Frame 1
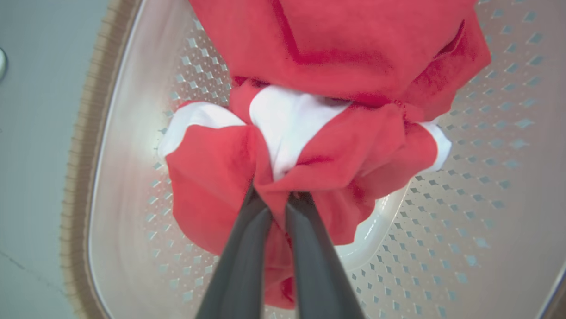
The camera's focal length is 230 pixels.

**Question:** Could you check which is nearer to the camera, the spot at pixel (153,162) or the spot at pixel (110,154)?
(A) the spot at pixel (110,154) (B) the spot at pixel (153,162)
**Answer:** (A) the spot at pixel (110,154)

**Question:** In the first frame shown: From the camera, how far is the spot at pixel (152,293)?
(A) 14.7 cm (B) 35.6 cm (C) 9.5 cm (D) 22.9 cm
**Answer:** (A) 14.7 cm

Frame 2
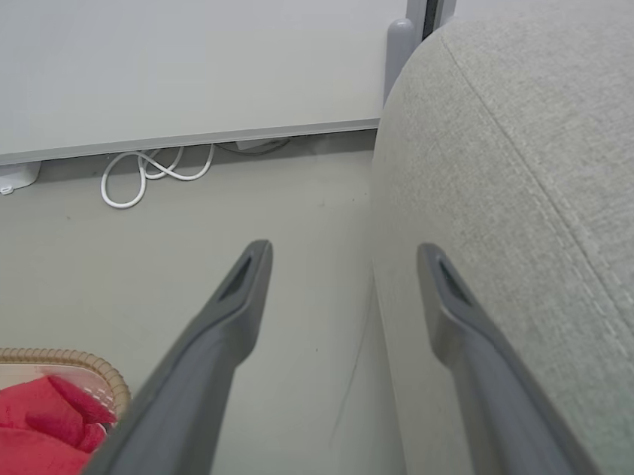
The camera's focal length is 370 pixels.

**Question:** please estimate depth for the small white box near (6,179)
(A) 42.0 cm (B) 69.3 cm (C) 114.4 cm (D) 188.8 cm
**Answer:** (B) 69.3 cm

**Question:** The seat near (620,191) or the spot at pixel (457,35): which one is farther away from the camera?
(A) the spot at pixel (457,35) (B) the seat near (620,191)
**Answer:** (A) the spot at pixel (457,35)

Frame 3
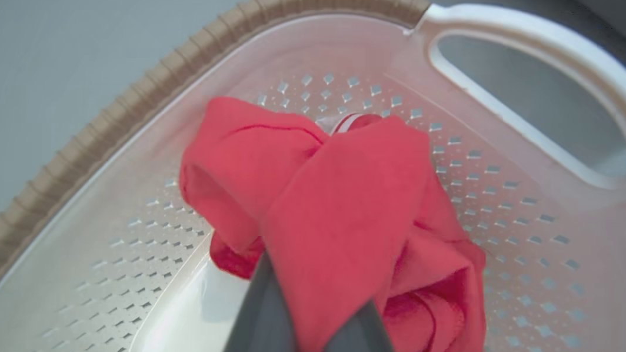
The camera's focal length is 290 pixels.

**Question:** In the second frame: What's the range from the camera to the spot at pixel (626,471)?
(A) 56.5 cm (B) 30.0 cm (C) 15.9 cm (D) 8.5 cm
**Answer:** (D) 8.5 cm

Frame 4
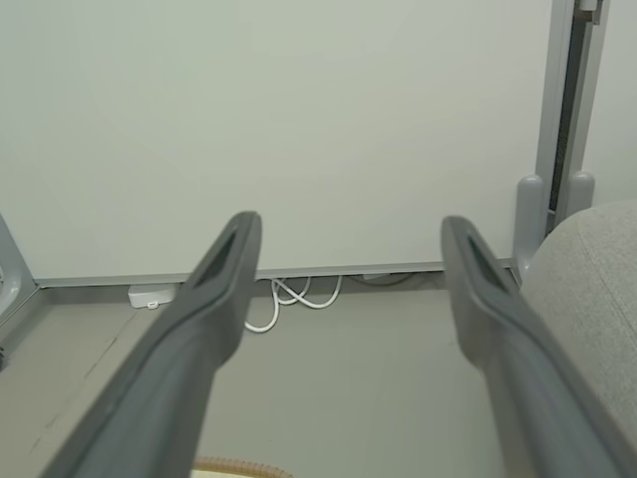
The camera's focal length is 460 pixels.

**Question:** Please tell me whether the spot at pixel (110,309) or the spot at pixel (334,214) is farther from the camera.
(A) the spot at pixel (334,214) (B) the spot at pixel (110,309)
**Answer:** (B) the spot at pixel (110,309)

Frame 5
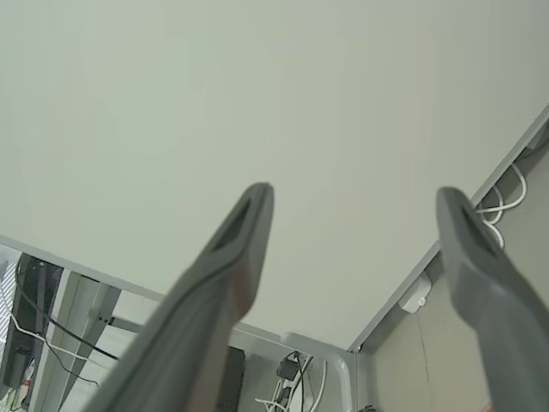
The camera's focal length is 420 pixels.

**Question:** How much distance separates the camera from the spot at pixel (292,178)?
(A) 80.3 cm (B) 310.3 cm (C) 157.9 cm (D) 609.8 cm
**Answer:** (A) 80.3 cm

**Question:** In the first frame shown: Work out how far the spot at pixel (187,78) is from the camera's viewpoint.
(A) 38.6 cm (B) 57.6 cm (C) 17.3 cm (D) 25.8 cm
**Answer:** (C) 17.3 cm

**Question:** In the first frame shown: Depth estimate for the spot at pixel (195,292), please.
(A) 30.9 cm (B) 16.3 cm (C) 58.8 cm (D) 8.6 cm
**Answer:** (B) 16.3 cm

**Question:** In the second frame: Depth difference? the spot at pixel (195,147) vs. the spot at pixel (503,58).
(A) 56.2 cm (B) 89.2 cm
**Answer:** (A) 56.2 cm

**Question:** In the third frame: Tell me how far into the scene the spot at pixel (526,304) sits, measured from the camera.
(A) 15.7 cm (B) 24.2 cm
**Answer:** (A) 15.7 cm

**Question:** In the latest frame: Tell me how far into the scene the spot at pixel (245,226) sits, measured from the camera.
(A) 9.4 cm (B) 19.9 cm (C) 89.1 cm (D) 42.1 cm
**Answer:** (A) 9.4 cm

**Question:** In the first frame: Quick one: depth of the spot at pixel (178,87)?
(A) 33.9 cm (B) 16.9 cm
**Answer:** (B) 16.9 cm

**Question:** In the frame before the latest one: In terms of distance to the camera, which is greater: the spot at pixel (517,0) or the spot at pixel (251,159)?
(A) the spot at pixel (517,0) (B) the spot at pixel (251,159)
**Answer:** (B) the spot at pixel (251,159)

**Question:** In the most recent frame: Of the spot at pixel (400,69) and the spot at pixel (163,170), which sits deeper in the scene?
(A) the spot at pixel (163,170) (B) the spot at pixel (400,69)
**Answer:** (A) the spot at pixel (163,170)

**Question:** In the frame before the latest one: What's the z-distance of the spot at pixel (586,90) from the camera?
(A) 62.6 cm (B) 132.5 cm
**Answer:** (A) 62.6 cm

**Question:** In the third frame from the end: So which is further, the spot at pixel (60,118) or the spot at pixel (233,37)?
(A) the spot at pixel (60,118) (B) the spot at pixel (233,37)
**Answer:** (A) the spot at pixel (60,118)

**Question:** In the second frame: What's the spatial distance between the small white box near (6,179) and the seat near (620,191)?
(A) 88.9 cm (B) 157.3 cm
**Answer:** (A) 88.9 cm

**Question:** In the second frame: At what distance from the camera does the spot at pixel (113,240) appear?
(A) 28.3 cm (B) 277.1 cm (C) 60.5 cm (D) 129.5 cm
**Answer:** (C) 60.5 cm

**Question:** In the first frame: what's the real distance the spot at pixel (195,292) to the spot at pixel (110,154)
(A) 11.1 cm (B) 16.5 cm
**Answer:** (A) 11.1 cm

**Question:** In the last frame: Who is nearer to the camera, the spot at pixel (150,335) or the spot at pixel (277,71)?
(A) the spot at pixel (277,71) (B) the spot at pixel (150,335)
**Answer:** (B) the spot at pixel (150,335)

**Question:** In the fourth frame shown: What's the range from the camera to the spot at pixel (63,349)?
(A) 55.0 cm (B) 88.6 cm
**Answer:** (B) 88.6 cm

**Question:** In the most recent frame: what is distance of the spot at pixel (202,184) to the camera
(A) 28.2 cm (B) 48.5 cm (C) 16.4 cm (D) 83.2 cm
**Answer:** (D) 83.2 cm

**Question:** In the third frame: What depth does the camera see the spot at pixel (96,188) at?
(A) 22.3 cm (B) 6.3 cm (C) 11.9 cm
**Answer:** (C) 11.9 cm

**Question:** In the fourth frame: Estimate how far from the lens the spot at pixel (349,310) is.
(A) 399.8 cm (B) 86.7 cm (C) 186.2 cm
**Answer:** (B) 86.7 cm

